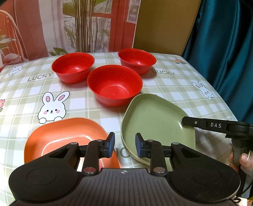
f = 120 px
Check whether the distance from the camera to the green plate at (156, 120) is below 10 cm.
no
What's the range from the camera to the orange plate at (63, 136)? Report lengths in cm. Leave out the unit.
18.0
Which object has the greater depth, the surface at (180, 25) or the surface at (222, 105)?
surface at (180, 25)
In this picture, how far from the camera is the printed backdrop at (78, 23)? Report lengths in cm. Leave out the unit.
35.2
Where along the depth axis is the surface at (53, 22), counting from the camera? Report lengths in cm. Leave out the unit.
30.7
